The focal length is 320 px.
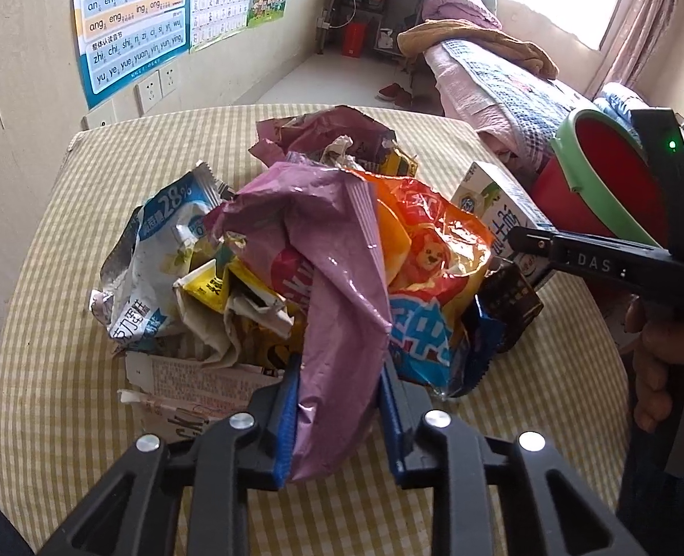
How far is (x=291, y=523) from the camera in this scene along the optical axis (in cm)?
12.3

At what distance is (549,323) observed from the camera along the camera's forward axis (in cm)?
22.7

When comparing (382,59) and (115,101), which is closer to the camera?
(115,101)

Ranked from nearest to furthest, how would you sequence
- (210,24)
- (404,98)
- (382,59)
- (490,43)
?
(210,24)
(490,43)
(404,98)
(382,59)

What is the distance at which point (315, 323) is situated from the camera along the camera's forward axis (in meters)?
0.106

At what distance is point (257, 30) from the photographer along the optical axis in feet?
3.203

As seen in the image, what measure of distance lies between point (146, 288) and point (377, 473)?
0.489 feet

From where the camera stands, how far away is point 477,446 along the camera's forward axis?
0.065m

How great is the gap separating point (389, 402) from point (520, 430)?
0.150 m

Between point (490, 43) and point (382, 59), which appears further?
point (382, 59)

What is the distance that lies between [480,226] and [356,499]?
18.1 cm

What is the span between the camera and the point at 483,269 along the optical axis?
156 millimetres

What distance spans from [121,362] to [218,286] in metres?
0.097

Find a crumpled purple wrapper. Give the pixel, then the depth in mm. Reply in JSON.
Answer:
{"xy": [333, 293], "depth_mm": 108}

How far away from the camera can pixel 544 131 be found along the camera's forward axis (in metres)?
0.381

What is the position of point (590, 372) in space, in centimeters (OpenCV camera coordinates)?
(22.1, 8.3, 20.6)

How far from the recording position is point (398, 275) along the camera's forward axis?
0.507 feet

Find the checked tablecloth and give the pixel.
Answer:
(61, 278)

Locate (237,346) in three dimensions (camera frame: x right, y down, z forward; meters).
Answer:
(-0.044, 0.028, 0.125)
